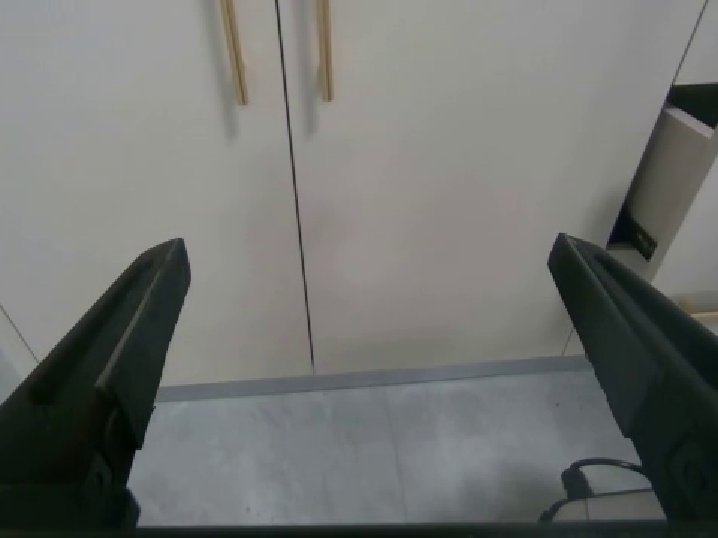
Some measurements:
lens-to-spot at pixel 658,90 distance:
53.8 cm
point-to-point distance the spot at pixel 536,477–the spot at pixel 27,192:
79.6 cm
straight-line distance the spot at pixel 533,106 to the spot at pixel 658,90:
13.7 cm
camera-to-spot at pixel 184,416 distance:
82.5 cm
